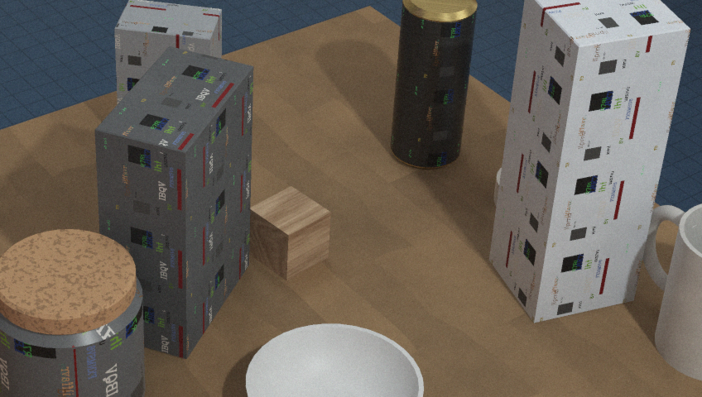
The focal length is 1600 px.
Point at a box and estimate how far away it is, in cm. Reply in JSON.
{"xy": [180, 189], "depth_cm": 93.5}
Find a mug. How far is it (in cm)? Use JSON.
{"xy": [679, 289], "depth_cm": 100.5}
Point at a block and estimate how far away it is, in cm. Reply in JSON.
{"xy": [289, 232], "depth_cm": 106.1}
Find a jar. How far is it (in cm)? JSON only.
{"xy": [70, 318], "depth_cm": 89.1}
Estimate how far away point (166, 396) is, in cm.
98.6
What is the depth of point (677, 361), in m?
1.03
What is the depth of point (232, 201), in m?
1.02
